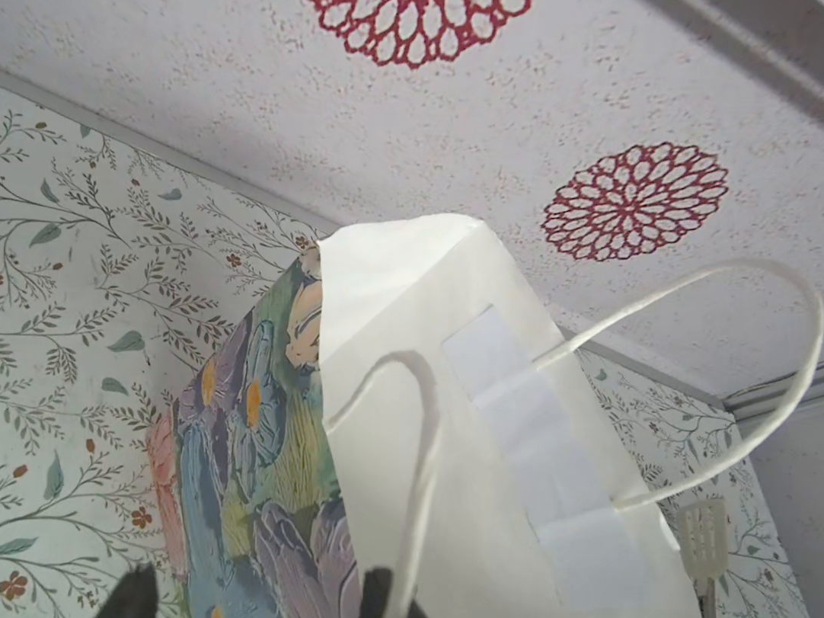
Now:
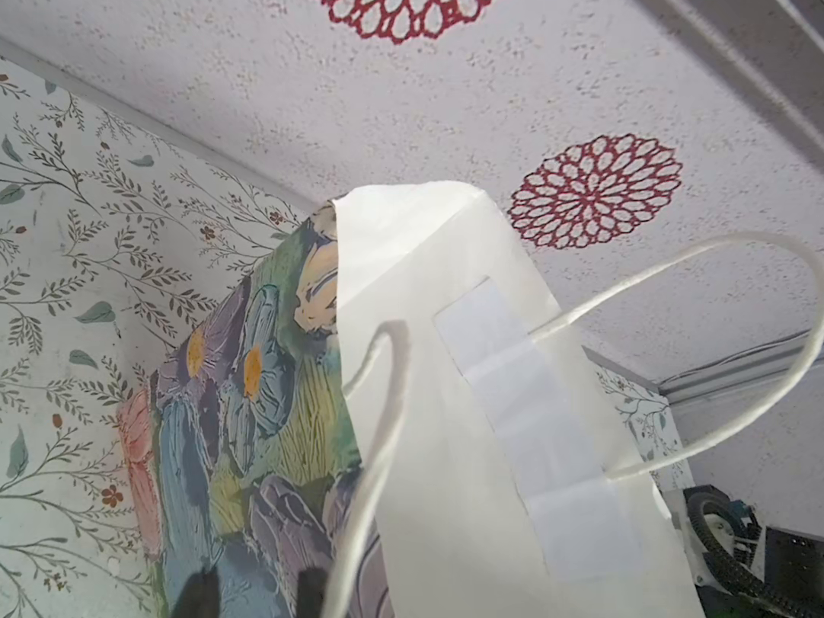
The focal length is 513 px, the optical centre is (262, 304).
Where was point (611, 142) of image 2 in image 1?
[646, 151]
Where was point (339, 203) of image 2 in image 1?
[323, 244]
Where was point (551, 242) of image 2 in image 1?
[591, 255]
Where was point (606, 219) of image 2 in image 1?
[649, 229]
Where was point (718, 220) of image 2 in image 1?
[774, 226]
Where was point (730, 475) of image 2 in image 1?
[809, 498]
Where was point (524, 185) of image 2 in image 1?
[556, 198]
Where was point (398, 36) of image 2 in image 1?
[415, 62]
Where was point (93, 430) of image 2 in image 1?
[123, 454]
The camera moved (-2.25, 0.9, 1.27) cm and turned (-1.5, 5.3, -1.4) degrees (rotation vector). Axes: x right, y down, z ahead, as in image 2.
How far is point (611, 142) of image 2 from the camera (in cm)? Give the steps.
In image 1: (646, 151)
Lens distortion: small, but non-square pixels can throw off triangulation
Depth by eye ≈ 52.9 cm
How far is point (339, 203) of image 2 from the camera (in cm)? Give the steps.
In image 1: (323, 244)
Lens distortion: small
With the camera's turn undone = (323, 244) rotated by (1.5, -5.3, 1.4) degrees = (277, 232)
Shift in x = 277 - 339 = -62 px
Pixels from centre = 277 - 262 = 15 px
Depth = (focal length × move right - pixels from centre × move ahead) / shift = (513 × (-2.25) - 15 × 1.27) / (-62) = (-1154.25 - 19.05) / (-62) = -1173.3 / (-62) = 18.9 cm
